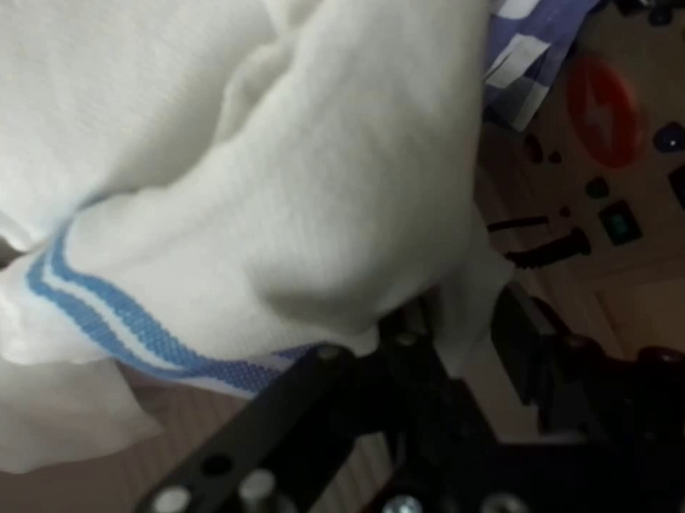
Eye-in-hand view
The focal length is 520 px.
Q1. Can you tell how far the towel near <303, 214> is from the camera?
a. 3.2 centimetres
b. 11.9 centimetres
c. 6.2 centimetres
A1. b

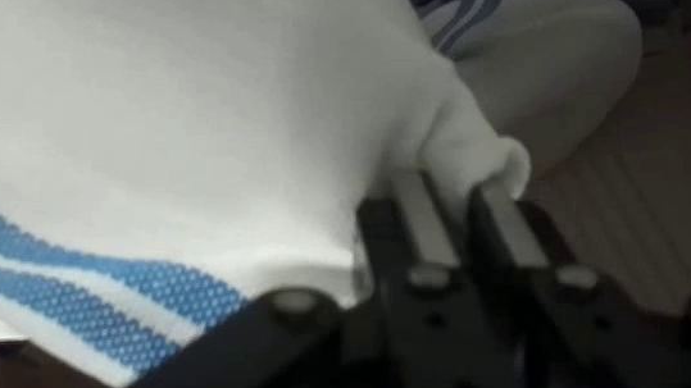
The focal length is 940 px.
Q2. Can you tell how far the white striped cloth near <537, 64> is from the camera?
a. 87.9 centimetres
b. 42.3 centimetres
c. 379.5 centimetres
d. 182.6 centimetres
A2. b

